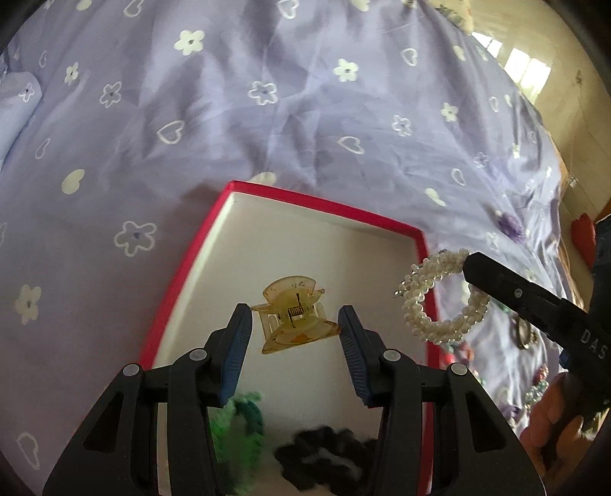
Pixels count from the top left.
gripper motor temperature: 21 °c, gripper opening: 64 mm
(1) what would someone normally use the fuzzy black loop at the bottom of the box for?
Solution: it looks like a scrunchie, which is normally used for tying hair back.
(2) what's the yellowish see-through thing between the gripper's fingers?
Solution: it's a translucent hair claw clip.
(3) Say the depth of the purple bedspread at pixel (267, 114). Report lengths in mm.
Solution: 283 mm.
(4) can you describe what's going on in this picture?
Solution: a black gripper is over an open box with a red rim, sitting on a purple sheet patterned with flowers and hearts. there are hair accessories in and around the box, and a hand is visible at the right edge holding a black tool with a beaded band on it.
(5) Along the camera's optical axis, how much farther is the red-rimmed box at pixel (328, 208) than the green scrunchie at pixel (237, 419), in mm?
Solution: 114 mm.
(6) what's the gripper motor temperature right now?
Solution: the gripper motor is at 21 °c.
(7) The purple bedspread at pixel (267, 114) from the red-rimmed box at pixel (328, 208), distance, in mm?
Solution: 168 mm.
